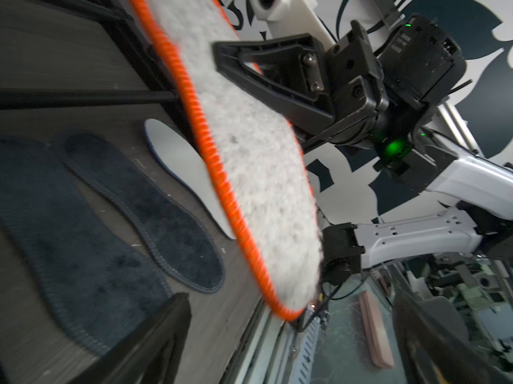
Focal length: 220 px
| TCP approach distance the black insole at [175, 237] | 162 mm |
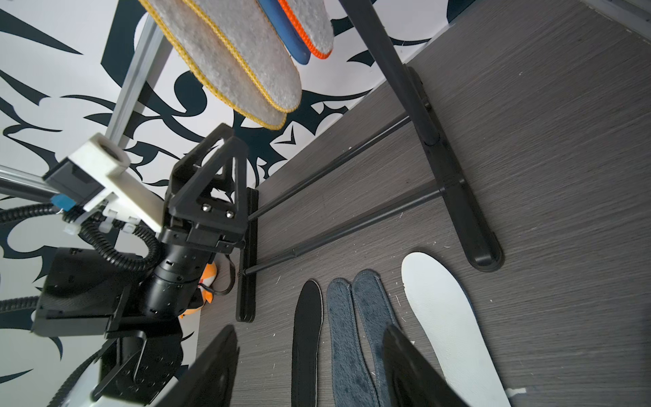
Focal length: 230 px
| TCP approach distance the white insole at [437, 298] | 173 mm |
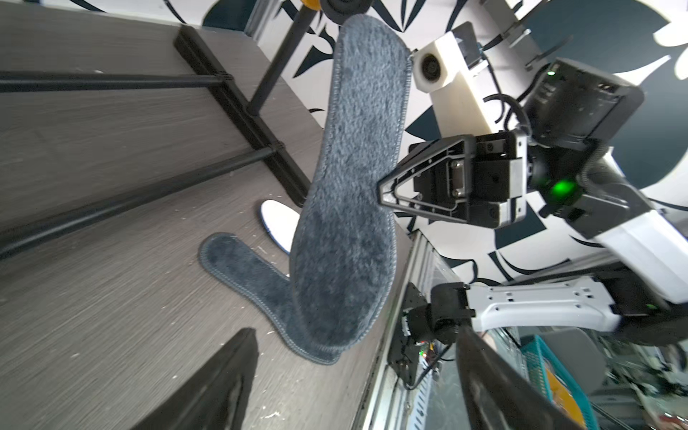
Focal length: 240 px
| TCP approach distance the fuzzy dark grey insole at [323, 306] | 75 mm |
